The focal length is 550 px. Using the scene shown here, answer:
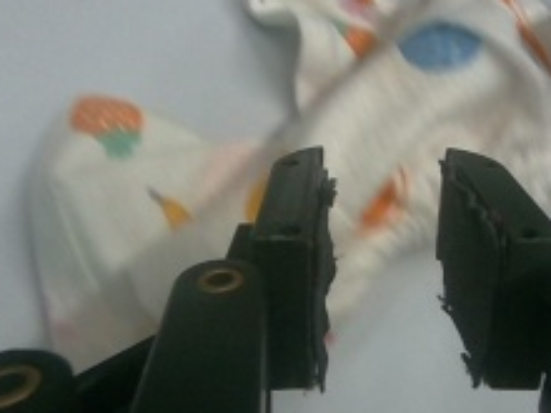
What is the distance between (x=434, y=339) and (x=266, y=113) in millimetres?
104

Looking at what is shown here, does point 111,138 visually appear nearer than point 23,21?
Yes

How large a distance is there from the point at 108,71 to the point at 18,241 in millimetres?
72

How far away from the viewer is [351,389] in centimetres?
17.0

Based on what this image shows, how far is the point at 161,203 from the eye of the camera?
0.179m

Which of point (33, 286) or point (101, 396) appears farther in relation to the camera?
point (33, 286)

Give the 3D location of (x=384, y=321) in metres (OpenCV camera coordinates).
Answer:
(0.037, 0.039, 0.182)

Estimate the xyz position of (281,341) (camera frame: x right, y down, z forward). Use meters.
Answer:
(0.001, 0.019, 0.080)

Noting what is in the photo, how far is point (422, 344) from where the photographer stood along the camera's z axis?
7.14 inches

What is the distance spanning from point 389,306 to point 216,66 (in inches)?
4.52

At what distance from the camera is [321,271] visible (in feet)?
0.272

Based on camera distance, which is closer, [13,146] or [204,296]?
[204,296]

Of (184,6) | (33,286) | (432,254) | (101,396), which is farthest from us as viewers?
(184,6)

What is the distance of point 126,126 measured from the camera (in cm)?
18.3

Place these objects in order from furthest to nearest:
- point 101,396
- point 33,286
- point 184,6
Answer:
1. point 184,6
2. point 33,286
3. point 101,396

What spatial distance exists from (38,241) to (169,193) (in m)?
0.040

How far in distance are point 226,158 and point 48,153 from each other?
0.187ft

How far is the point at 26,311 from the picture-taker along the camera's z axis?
16.2 centimetres

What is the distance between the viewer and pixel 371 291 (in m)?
0.187

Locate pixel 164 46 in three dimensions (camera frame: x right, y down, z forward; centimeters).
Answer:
(-4.3, -6.4, 21.8)

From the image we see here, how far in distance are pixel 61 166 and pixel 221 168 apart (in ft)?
0.166

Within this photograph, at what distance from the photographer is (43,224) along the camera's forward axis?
171 millimetres

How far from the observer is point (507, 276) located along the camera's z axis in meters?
0.073
